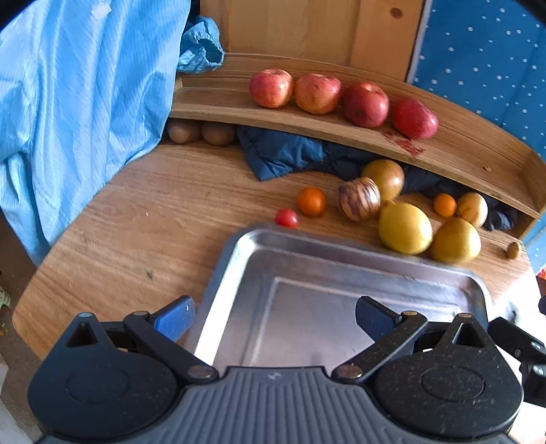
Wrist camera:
the light blue garment at (85, 102) depth from viewpoint ... 21.8 cm
further back: the spot at pixel (388, 89) or the cherry tomato at (287, 218) ... the spot at pixel (388, 89)
the cherry tomato at (287, 218) distance from the empty metal tray at (341, 248) ... 6.4 cm
